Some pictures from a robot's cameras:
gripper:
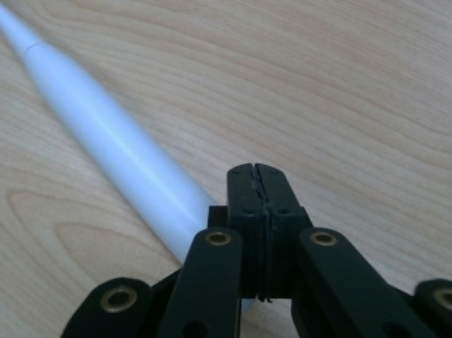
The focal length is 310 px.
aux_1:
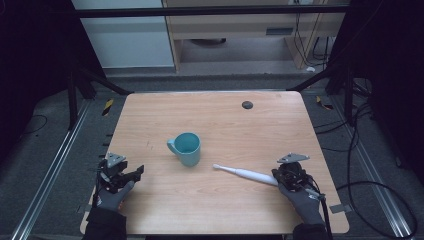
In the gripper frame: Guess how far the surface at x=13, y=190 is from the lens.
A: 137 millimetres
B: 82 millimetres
A
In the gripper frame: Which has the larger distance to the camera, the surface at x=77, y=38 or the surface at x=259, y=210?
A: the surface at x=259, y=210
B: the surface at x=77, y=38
B
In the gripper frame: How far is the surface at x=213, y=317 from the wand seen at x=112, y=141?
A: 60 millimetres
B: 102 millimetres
B
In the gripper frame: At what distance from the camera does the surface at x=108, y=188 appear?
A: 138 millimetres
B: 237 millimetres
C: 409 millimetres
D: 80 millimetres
A
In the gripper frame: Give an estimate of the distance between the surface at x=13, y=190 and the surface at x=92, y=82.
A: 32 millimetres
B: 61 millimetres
B
